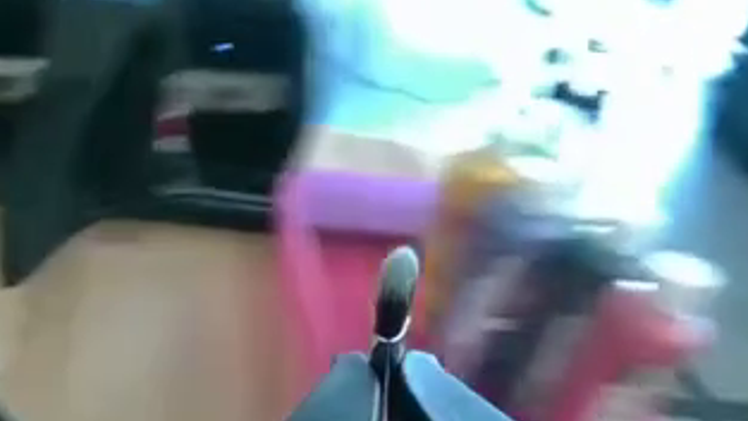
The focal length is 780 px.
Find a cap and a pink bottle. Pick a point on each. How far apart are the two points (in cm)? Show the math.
Cap: pixel (689, 278), depth ≈ 37.4 cm
Pink bottle: pixel (651, 326), depth ≈ 38.2 cm
Offset in the image plane ≈ 2.8 cm
Depth offset = 38.2 − 37.4 = 0.8 cm
Straight-line distance = √(offset in the image plane² + depth offset²) = √(2.8² + 0.8²) = 2.9 cm
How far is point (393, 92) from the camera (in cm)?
294.7
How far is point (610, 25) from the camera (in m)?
3.872
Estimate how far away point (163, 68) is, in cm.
19.5
